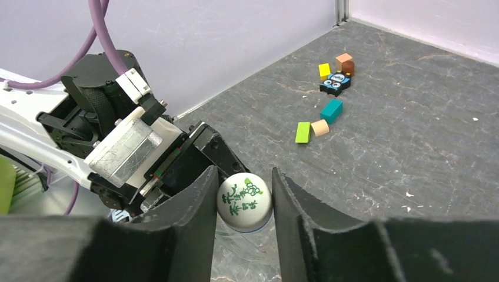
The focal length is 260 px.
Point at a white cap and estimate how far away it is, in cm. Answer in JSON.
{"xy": [245, 196], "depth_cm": 13.1}
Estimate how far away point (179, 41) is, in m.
0.665
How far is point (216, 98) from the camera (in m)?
0.711
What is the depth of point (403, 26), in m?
0.670
